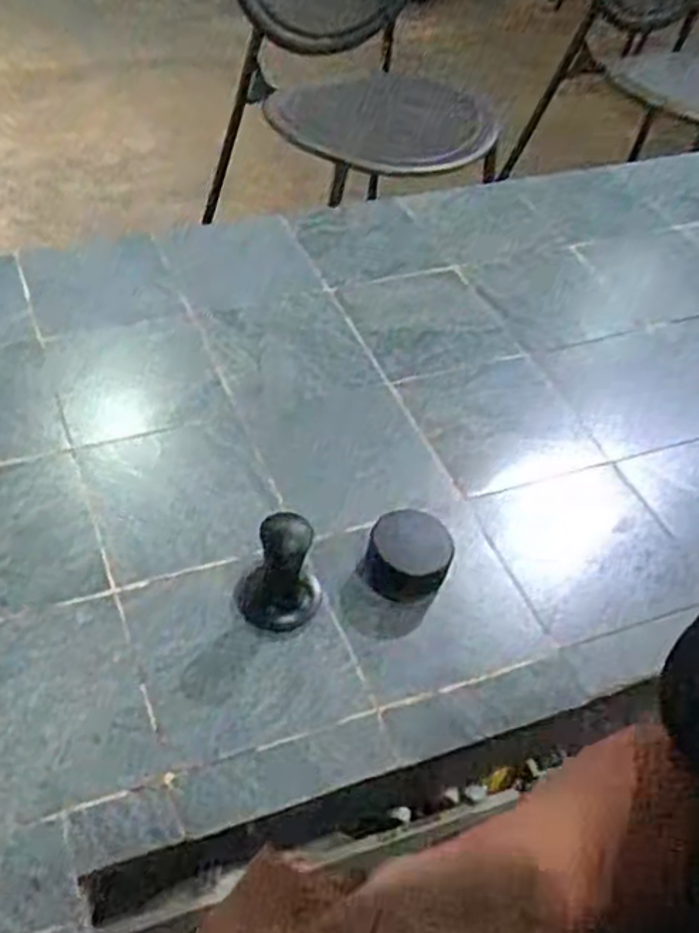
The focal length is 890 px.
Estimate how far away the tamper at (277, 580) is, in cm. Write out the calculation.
Endpoints: (277, 511), (277, 633)
Physical size ≈ 8.8 cm
Size in pixels = 633 - 511 = 122 px
Distance from the camera = focal length × physical size / size in pixels = 890 × 8.8 / 122 = 64.2 cm
